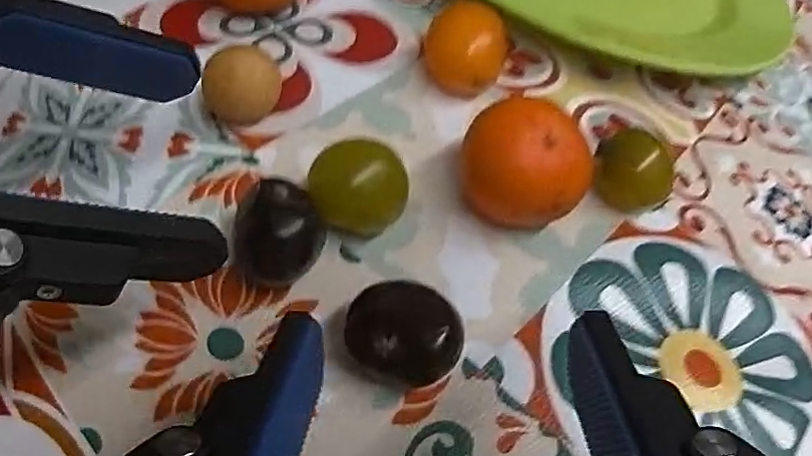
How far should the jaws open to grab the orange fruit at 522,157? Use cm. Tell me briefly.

Probably around 3.9cm.

